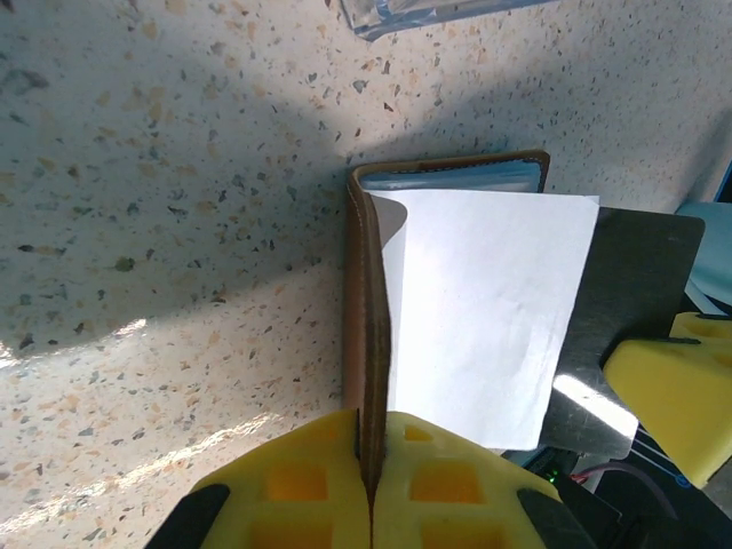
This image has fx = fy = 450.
Need the closer of the spot at pixel (360, 440) and the thin grey credit card at (641, 297) to the camera. Answer in a sentence.
Out of the spot at pixel (360, 440) and the thin grey credit card at (641, 297), closest to the camera is the spot at pixel (360, 440).
What distance separates the spot at pixel (149, 299) from the camera? No need to be exact. Answer in a sentence.
The distance between the lens and the spot at pixel (149, 299) is 10 cm.
Does the spot at pixel (517, 124) or the spot at pixel (675, 334) sit farther from the camera? Answer in a sentence.
Of the spot at pixel (517, 124) and the spot at pixel (675, 334), the one sitting further away is the spot at pixel (517, 124).
Guess how far the spot at pixel (685, 249) is from the lens. No need to be exact. Answer in a sentence.
The spot at pixel (685, 249) is at a depth of 13 cm.
Tell me the distance between the camera and the spot at pixel (420, 22). No need to be exact. Answer in a sentence.
In this image, the depth of the spot at pixel (420, 22) is roughly 12 cm.
The spot at pixel (413, 251) is how far from the camera? No need to be exact. Answer in a sentence.
The camera sees the spot at pixel (413, 251) at a depth of 13 cm.
Q: distance between the thin grey credit card at (641, 297) and the spot at pixel (675, 334)? No need to be exact. Answer in a sentence.
The distance of the thin grey credit card at (641, 297) from the spot at pixel (675, 334) is about 2 cm.
